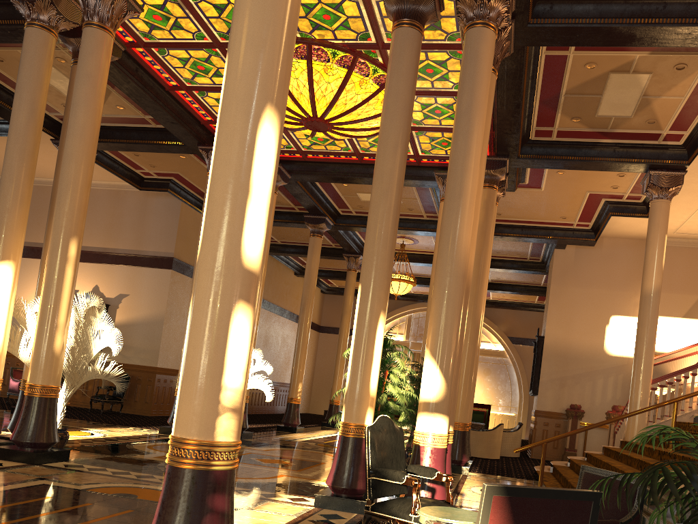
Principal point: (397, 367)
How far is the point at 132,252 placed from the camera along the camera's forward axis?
16353 mm

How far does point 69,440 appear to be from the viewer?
30.6 feet

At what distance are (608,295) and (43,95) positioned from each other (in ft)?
45.0

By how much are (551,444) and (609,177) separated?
734cm

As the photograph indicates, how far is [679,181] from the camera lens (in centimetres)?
1073

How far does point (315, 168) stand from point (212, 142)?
2.20m

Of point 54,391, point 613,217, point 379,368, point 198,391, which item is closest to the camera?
point 198,391

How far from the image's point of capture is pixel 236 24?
3.13 meters

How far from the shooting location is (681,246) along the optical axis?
1592cm

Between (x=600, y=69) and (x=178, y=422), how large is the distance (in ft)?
26.6

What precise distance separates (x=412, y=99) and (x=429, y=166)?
5947 millimetres

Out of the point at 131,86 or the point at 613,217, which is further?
the point at 613,217

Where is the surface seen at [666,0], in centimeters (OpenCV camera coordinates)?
(307, -424, 684)

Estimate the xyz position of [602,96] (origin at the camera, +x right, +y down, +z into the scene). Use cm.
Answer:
(313, -417, 912)

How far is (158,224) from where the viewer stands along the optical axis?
16.3 m

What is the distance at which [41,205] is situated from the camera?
17.0 meters

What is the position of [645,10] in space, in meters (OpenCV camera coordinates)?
(2.87, -4.17, 6.93)

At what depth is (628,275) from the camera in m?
16.3

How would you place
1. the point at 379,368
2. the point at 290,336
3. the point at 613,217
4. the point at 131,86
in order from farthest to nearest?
the point at 290,336 → the point at 613,217 → the point at 131,86 → the point at 379,368

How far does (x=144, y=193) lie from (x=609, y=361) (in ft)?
45.0

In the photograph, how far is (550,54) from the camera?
27.0 ft

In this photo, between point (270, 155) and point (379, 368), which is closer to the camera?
point (270, 155)

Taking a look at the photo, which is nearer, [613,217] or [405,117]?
[405,117]
